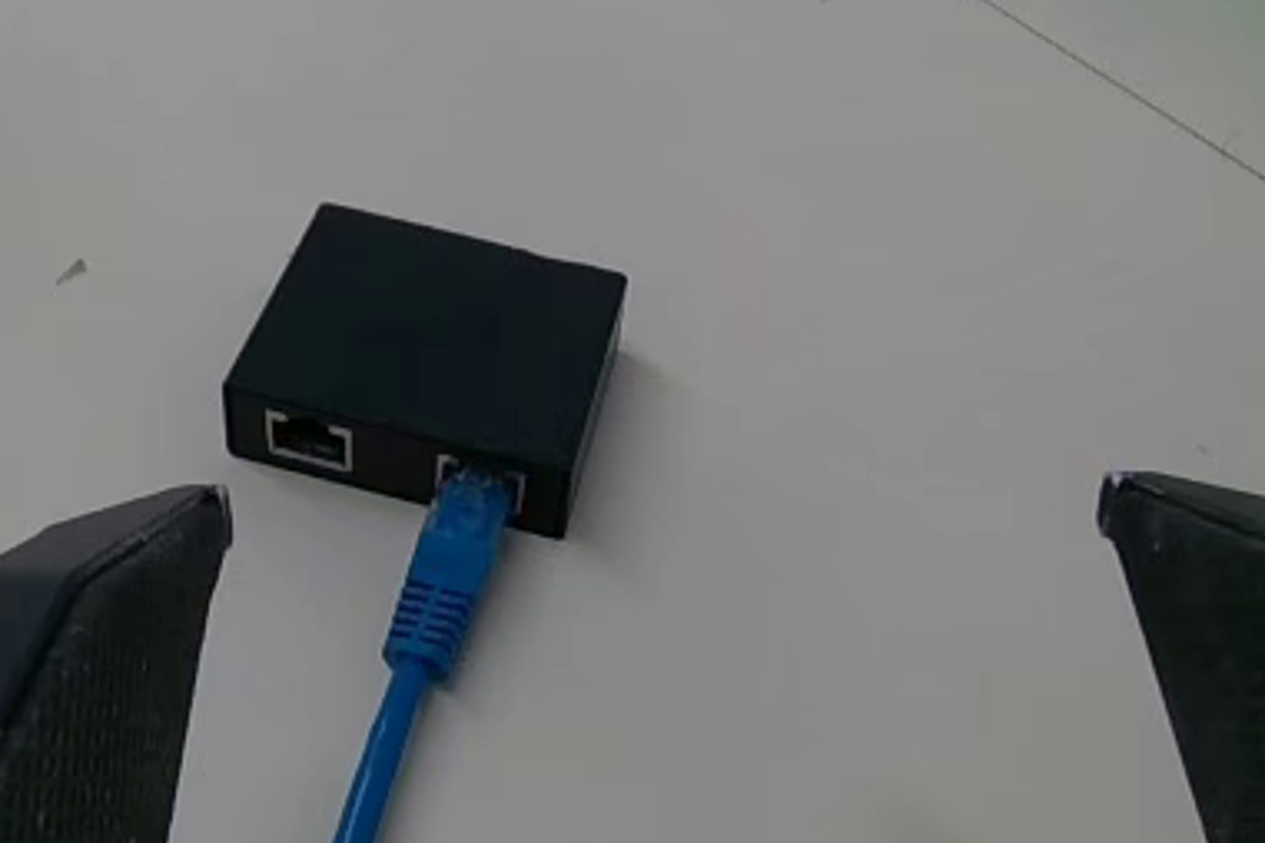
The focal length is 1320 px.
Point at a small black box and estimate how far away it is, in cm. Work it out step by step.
Location: (410, 353)
Edges: (259, 322), (597, 408)
Apparent span = √((597 - 259)² + (408 - 322)²) = 349 px
Real span ≈ 5.5 cm
Distance from the camera = focal length × real span / apparent span = 1320 × 5.5 / 349 = 20.8 cm
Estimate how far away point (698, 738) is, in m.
0.183
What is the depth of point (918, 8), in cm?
32.6
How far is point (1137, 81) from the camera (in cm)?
31.5
